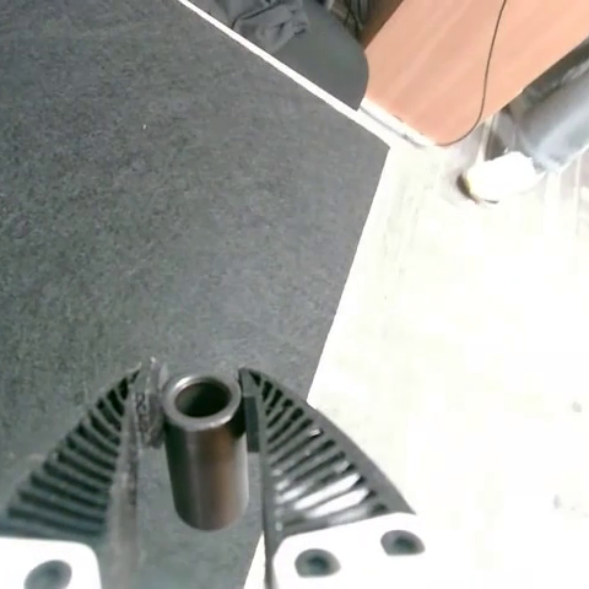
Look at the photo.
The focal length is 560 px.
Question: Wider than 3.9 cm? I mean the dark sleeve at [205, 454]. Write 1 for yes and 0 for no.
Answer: 0

